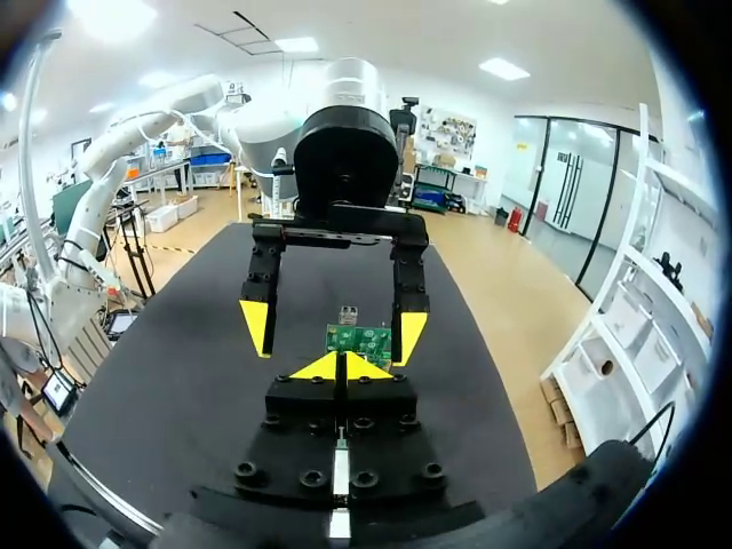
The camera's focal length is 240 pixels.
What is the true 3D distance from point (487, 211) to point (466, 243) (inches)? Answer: Approx. 85.8 inches.
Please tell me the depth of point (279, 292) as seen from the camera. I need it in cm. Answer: Approx. 47.1 centimetres.
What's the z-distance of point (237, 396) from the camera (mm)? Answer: Approx. 264 millimetres.
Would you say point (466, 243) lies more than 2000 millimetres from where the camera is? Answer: Yes.
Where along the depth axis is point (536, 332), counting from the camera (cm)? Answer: Approx. 146.3 centimetres.
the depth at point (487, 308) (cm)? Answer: Approx. 170.8 centimetres.
